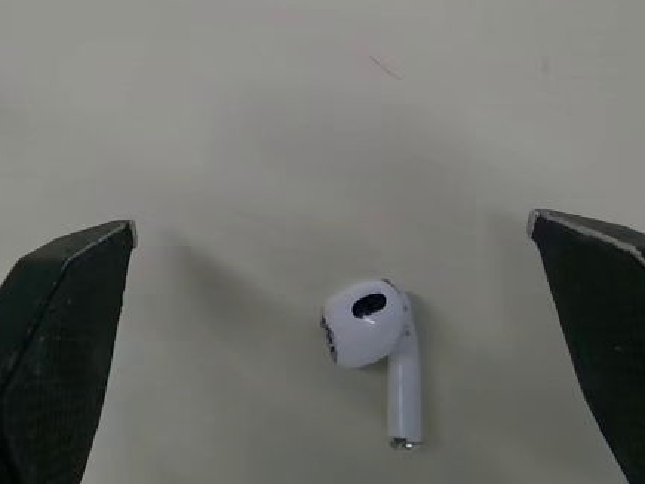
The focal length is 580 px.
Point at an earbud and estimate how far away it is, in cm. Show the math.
Position in the image: (366, 319)
Endpoints: (355, 286), (411, 447)
Apparent size = sqrt((411 - 355)^2 + (447 - 286)^2) = 170 px
True size: about 3.1 cm
Depth = focal length * true size / apparent size = 580 * 3.1 / 170 = 10.6 cm
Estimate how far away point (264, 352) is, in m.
0.11
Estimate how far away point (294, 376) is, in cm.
11.2
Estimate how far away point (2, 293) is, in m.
0.07
